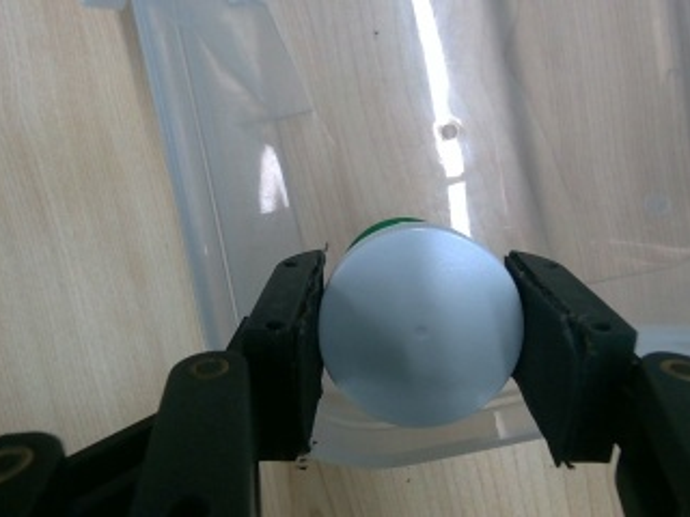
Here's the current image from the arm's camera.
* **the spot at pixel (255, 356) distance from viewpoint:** 2.9 inches.
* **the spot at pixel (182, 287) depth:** 7.8 inches.
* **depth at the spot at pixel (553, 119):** 7.3 inches.
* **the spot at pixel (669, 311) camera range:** 7.4 inches.
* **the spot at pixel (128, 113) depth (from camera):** 7.6 inches.
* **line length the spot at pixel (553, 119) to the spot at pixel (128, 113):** 6.8 inches.
